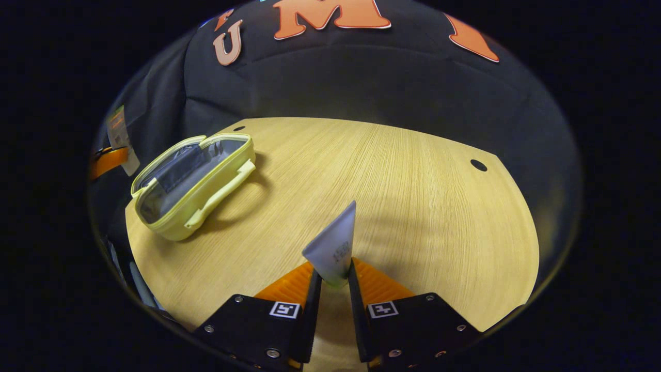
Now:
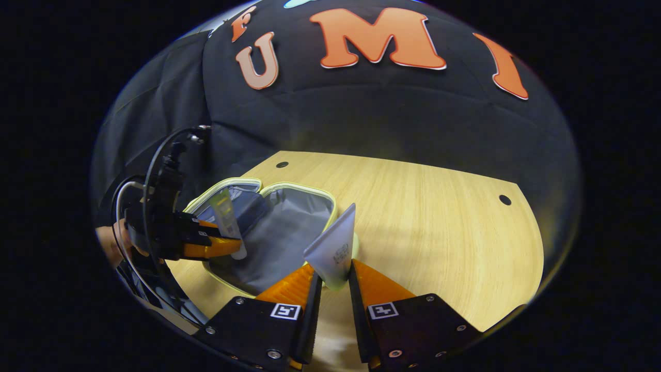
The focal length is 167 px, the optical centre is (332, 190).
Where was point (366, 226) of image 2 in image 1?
[287, 173]
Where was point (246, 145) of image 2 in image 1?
[214, 116]
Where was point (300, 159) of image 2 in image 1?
[258, 123]
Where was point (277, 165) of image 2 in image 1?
[234, 129]
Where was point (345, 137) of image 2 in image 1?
[297, 99]
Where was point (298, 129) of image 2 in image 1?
[257, 96]
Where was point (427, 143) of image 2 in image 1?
[379, 100]
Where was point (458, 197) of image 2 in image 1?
[412, 154]
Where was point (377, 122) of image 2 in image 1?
[325, 81]
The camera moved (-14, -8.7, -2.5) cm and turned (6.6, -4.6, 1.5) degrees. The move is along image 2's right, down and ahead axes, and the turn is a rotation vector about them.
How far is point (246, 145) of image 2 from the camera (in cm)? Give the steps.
Same point in image 1: (214, 116)
Lens distortion: too large to triangulate
Depth ≈ 78.9 cm
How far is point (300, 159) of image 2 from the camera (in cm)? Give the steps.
Same point in image 1: (258, 123)
Lens distortion: too large to triangulate
Depth ≈ 68.1 cm
